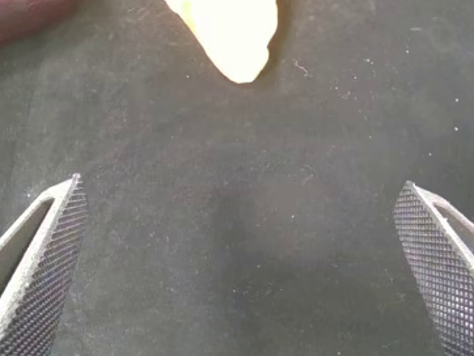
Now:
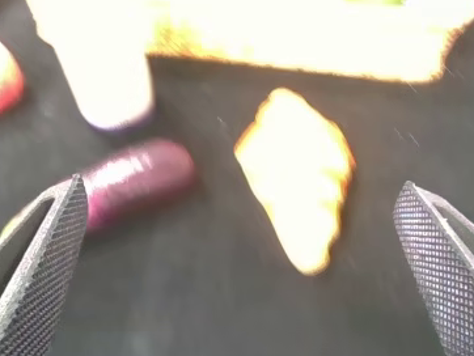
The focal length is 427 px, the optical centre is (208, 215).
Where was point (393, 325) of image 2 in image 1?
[356, 129]
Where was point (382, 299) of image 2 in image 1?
[340, 101]
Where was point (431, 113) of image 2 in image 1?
out of view
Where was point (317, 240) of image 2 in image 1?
[252, 35]
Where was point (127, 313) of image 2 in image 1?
[11, 157]
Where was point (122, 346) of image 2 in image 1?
[7, 196]
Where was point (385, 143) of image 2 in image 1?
out of view
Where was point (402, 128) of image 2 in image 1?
out of view
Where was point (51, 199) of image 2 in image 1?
on the gripper
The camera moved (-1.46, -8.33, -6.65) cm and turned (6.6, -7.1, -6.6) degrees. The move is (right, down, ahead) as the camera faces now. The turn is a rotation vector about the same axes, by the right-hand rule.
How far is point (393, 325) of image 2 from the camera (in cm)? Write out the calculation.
Same point in image 1: (356, 129)
Lens distortion: small
With the camera's turn undone = (356, 129) rotated by (-6.6, 7.1, 6.6) degrees = (422, 197)
Parallax in y = 197 − 325 = -128 px
Pixels from centre = 197 − 215 = -18 px
Depth = (focal length × move down − pixels from centre × move ahead) ÷ parallax = (427 × (-8.33) − (-18) × (-6.65)) ÷ (-128) = (-3556.91 − 119.7) ÷ (-128) = -3676.61 ÷ (-128) = 28.7 cm
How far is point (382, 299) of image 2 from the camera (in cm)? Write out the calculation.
Same point in image 1: (340, 101)
Lens distortion: small
With the camera's turn undone = (340, 101) rotated by (-6.6, 7.1, 6.6) degrees = (407, 167)
Parallax in y = 167 − 299 = -132 px
Pixels from centre = 167 − 215 = -48 px
Depth = (focal length × move down − pixels from centre × move ahead) ÷ parallax = (427 × (-8.33) − (-48) × (-6.65)) ÷ (-132) = (-3556.91 − 319.2) ÷ (-132) = -3876.11 ÷ (-132) = 29.4 cm
